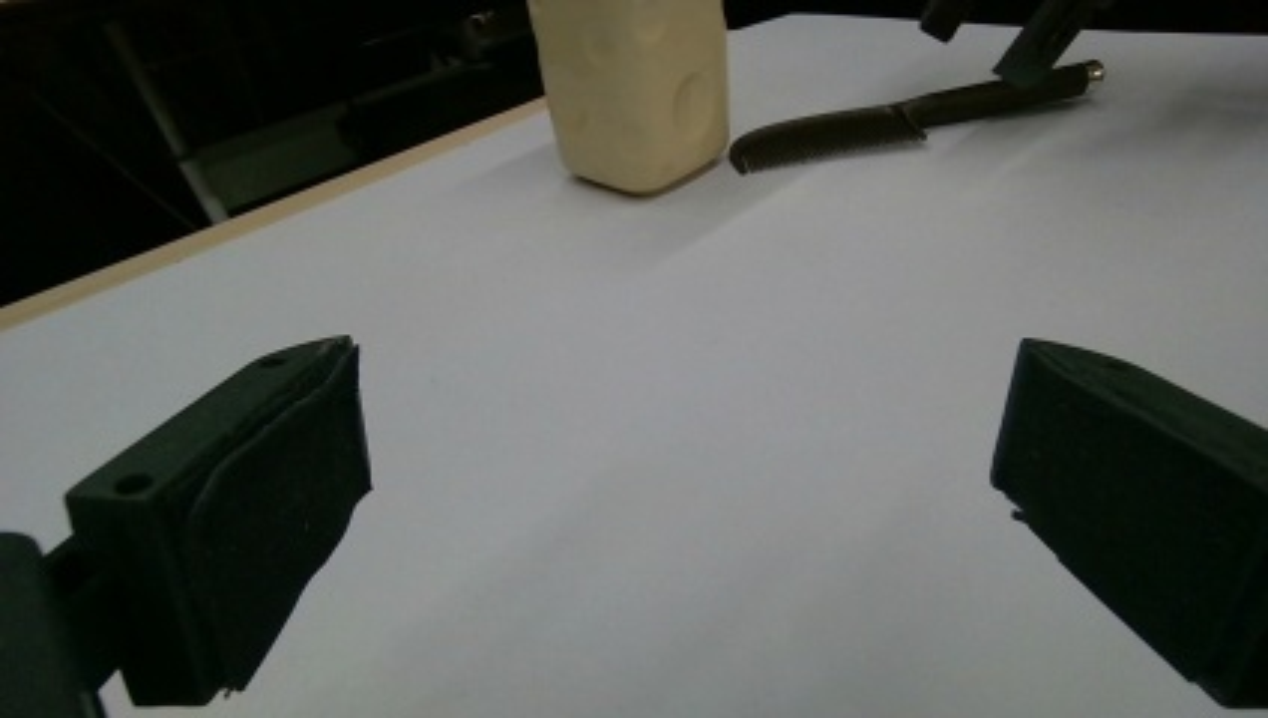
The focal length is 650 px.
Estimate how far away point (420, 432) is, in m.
0.237
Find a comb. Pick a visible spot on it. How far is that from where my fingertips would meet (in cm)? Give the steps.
Where the fingertips would meet: at (692, 371), depth ≈ 11.2 cm
Comb: at (817, 139), depth ≈ 37.7 cm
Forward = object depth - fingertip depth = 37.7 - 11.2 = 26.5 cm
Right of the fingertips ≈ 9.7 cm
Down from the fingertips ≈ -13.1 cm
Distance = √(forward² + right² + down²) = √(26.5² + 9.7² + (-13.1)²) = 31.1 cm
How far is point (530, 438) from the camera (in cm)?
22.7
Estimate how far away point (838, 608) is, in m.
0.164
